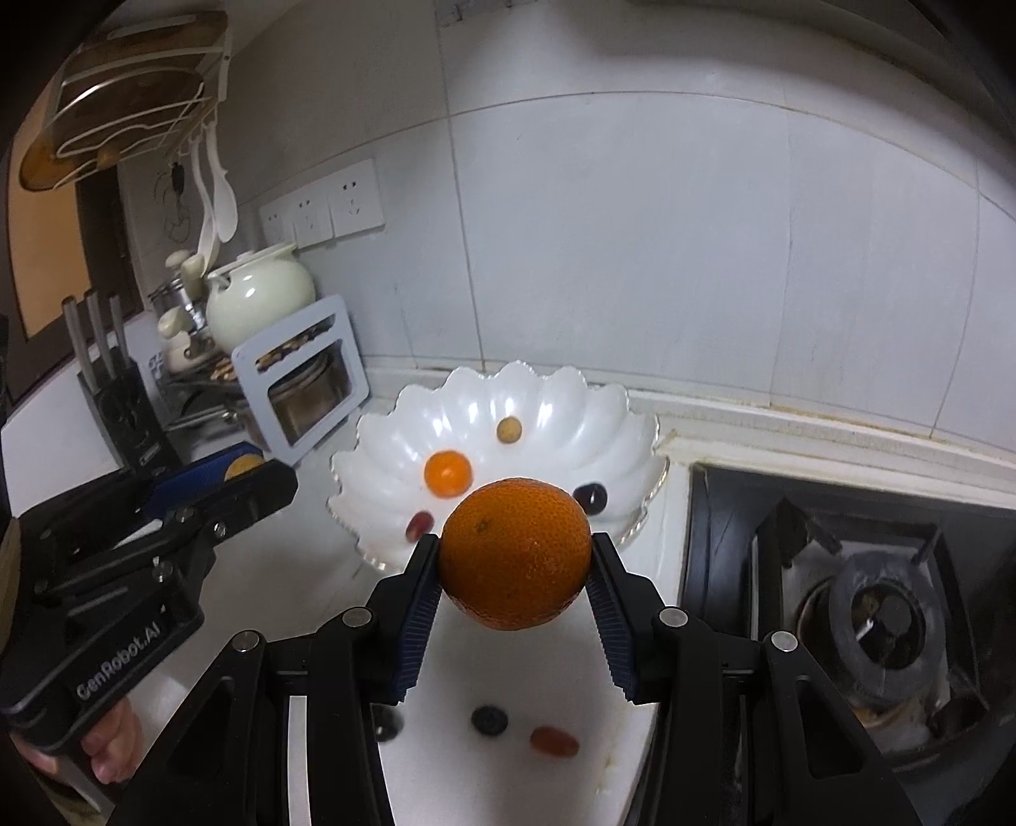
**Question:** narrower than 0.02 m, the small orange at (x=448, y=474)? Write 1 for yes and 0 for no.
**Answer:** 0

**Question:** how wide the big orange at (x=515, y=563) is in metres? Roughly is fine. Digits only.
**Answer:** 0.04

**Question:** Which is nearest the camera out of the big orange at (x=515, y=563) and the white counter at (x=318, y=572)?
**Answer:** big orange

**Question:** I'd like to know which is nearer the camera: the scalloped white bowl or the dark round berry.
**Answer:** dark round berry

**Question:** how far away is the reddish oval fruit from the camera in this shot
(in metres) Roughly is fine. Digits only.
**Answer:** 0.17

